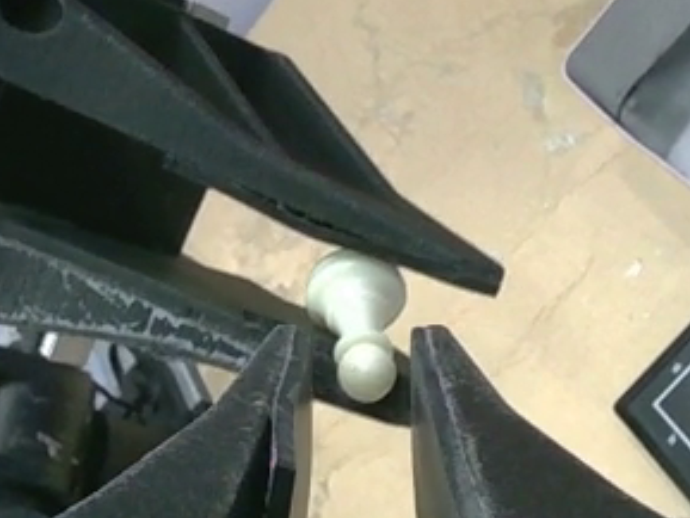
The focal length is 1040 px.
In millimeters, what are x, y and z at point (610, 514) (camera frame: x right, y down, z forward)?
(20, 20, 80)

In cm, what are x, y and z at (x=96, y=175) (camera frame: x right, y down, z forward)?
(-4.3, -1.4, 18.0)

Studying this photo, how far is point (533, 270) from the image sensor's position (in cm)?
48.8

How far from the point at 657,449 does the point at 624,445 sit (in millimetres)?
28

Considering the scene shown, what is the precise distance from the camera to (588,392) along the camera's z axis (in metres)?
0.442

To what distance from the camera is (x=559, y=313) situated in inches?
18.45

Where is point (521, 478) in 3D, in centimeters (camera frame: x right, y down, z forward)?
(1.5, 1.9, 8.9)

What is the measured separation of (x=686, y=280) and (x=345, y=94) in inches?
11.27

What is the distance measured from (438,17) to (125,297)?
48.3 centimetres

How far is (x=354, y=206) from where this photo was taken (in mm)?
155

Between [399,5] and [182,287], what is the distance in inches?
20.17

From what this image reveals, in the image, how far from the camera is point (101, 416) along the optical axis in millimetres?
573

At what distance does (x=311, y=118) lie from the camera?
194 millimetres

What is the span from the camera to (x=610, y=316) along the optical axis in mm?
448

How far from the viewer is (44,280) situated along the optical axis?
0.159 meters

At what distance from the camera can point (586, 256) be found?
0.469 m

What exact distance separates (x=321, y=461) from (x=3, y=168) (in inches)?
15.42
